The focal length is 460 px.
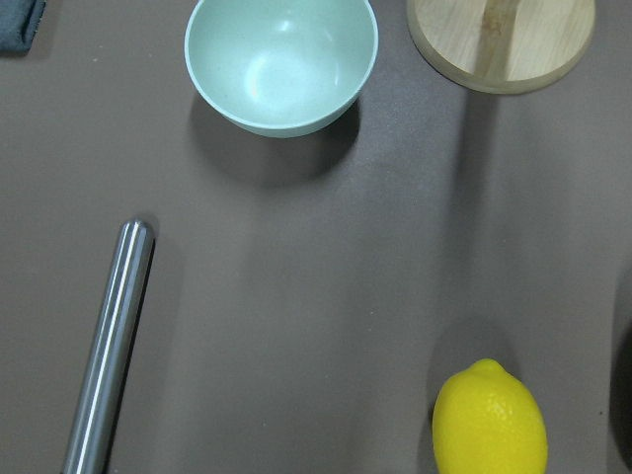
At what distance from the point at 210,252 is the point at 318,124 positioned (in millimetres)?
123

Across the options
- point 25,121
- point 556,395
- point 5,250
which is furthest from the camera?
point 25,121

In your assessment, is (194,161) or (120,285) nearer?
(120,285)

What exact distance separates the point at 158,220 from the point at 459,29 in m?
0.28

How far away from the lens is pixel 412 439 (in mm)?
307

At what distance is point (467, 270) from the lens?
0.33m

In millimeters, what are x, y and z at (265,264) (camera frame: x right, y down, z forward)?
(-39, 21, 338)

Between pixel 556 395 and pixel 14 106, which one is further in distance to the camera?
pixel 14 106

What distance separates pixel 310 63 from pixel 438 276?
196 millimetres

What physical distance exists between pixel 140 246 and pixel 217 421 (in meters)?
0.13

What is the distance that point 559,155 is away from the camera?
0.35 meters

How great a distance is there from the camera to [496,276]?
32.9cm

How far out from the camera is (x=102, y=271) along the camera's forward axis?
1.123 ft

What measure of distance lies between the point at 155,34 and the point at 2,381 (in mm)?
297

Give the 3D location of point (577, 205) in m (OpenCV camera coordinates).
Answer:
(0.193, -0.022, 0.338)

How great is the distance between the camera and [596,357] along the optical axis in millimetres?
314

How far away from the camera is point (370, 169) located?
0.35 meters

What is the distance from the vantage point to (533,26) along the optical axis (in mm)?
360

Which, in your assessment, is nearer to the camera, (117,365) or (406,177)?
(117,365)

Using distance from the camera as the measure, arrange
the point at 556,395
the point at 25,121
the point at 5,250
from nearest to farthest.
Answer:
1. the point at 556,395
2. the point at 5,250
3. the point at 25,121

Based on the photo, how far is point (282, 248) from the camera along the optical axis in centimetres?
34.0

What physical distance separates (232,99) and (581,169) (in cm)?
26.9

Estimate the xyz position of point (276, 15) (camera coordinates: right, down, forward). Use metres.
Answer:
(-0.032, -0.174, 0.361)
